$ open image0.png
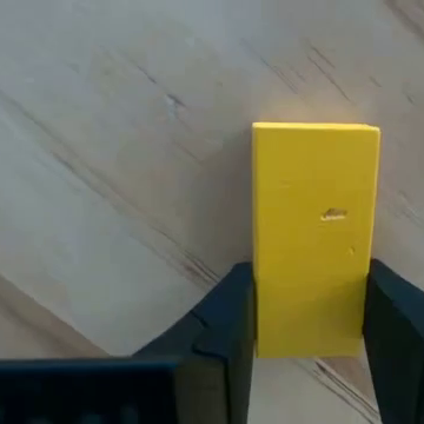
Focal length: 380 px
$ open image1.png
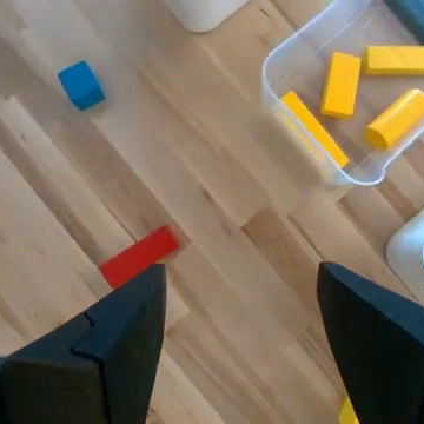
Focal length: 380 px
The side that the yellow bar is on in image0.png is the right.
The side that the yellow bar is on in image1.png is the right.
